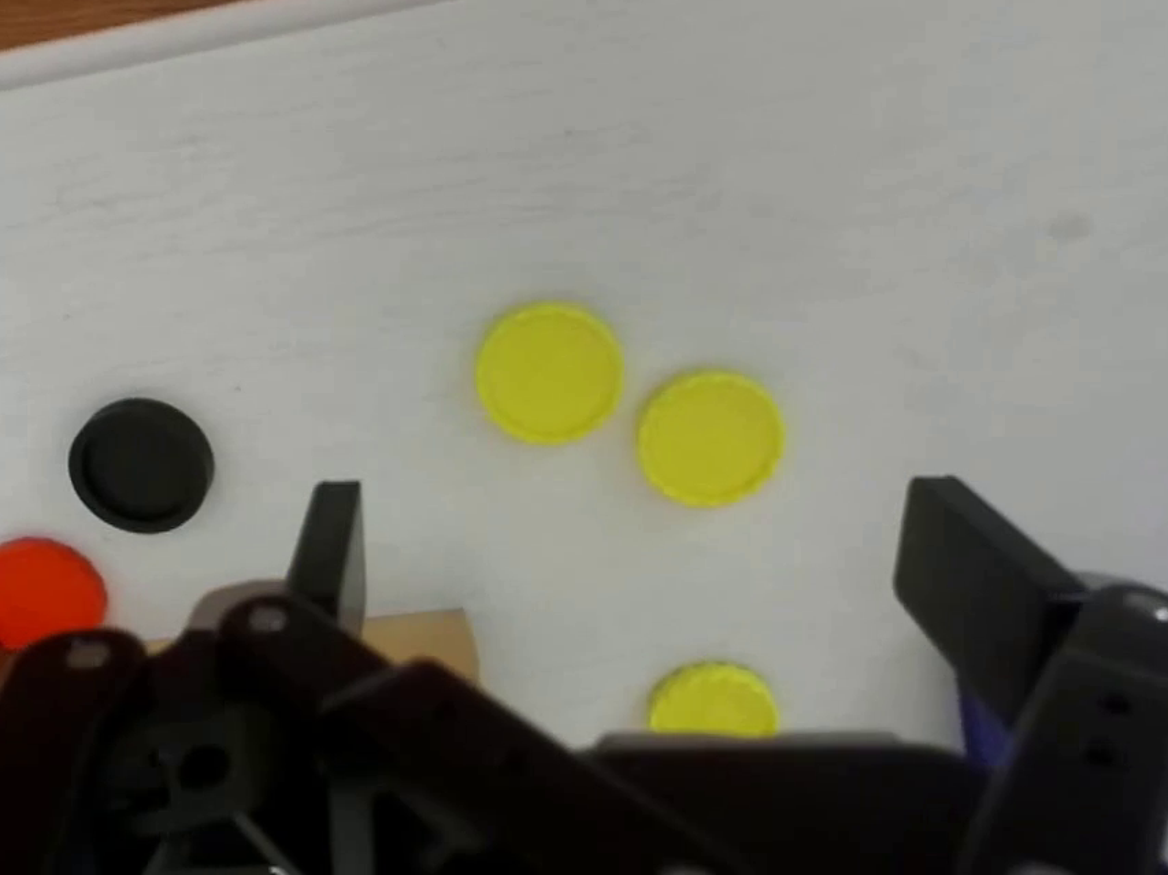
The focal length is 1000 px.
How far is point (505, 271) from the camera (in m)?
0.208
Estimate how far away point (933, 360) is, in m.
0.211
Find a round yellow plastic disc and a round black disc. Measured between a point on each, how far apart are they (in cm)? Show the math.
Round yellow plastic disc: at (551, 373), depth ~ 21.3 cm
Round black disc: at (141, 463), depth ~ 22.7 cm
Difference across the image ~ 9.3 cm
Depth difference = 22.7 - 21.3 = 1.4 cm
Straight-line distance = sqrt(difference across the image**2 + depth difference**2) = sqrt(9.3**2 + 1.4**2) = 9.4 cm
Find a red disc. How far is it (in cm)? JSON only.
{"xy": [39, 590], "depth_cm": 24.2}
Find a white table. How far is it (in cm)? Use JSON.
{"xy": [336, 233], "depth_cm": 20.7}
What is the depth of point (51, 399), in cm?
22.6
